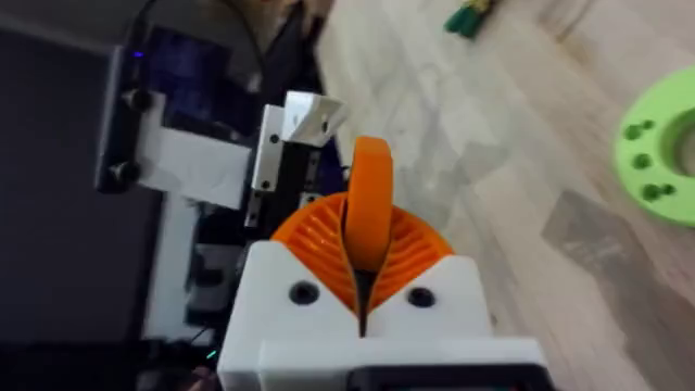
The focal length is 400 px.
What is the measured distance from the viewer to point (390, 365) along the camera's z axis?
0.337ft

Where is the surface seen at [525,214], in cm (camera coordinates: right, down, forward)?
(14.2, 2.0, 32.6)

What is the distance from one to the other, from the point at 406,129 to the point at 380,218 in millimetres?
371

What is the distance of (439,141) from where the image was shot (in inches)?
17.81

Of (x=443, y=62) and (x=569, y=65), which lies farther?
(x=443, y=62)

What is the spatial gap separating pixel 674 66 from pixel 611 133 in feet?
0.17

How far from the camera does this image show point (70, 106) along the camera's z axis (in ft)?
5.78

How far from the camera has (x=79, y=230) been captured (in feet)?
5.50

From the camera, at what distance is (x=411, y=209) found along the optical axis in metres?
0.48

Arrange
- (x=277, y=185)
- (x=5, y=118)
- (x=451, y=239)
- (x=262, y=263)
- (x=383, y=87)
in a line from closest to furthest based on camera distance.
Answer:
(x=262, y=263)
(x=277, y=185)
(x=451, y=239)
(x=383, y=87)
(x=5, y=118)

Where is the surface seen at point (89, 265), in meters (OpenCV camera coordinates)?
(-1.101, 0.318, 1.662)

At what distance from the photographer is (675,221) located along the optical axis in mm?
213

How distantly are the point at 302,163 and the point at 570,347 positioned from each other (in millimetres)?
244

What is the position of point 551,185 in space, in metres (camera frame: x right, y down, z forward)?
(0.155, -0.004, 0.309)

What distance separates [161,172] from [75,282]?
165.4cm

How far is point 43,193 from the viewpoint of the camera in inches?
65.19

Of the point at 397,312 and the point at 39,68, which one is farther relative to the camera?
the point at 39,68

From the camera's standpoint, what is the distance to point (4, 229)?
1.58 m

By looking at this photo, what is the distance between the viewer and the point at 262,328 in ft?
0.40

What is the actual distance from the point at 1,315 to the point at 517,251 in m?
1.96

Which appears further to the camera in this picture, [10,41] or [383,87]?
[10,41]

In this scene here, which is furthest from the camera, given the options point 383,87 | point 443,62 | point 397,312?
point 383,87

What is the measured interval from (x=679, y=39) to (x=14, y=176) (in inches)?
83.03
